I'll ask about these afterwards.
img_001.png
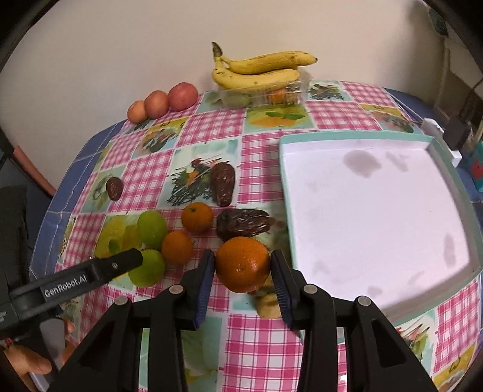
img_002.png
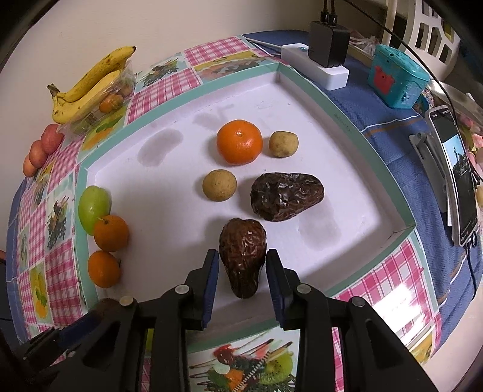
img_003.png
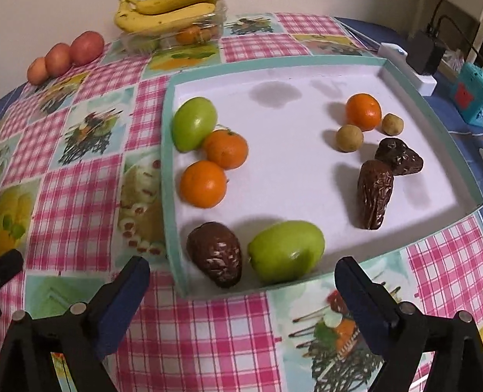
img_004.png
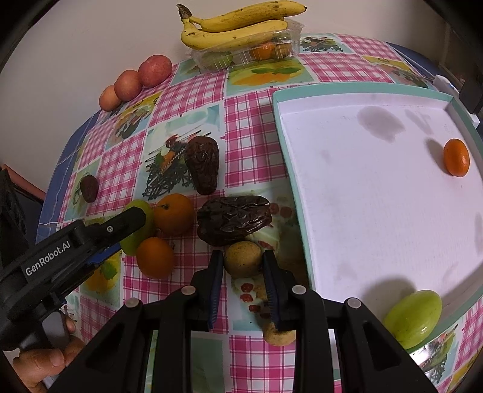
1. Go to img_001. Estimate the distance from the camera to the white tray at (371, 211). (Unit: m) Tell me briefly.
Close to 0.172 meters.
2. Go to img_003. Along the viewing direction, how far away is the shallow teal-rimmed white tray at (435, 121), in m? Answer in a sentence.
It's about 0.196 meters away.
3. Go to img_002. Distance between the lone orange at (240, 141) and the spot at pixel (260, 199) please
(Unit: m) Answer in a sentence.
The distance is about 0.050 meters.
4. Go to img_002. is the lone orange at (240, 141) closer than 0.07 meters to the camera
No
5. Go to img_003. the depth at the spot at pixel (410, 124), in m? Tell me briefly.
About 0.222 meters.
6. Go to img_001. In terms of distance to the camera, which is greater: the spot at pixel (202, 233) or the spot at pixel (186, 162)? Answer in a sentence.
It's the spot at pixel (186, 162).
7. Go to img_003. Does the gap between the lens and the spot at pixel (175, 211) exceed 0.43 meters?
No
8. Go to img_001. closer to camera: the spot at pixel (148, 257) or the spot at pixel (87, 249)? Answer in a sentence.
It looks like the spot at pixel (148, 257) is nearer.
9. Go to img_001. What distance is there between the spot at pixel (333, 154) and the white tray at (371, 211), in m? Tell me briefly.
Straight line: 0.094 meters.
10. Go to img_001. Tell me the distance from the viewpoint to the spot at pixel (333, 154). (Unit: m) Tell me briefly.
Close to 0.222 meters.
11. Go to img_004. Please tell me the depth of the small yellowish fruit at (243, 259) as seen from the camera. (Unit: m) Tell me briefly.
Maybe 0.115 meters.
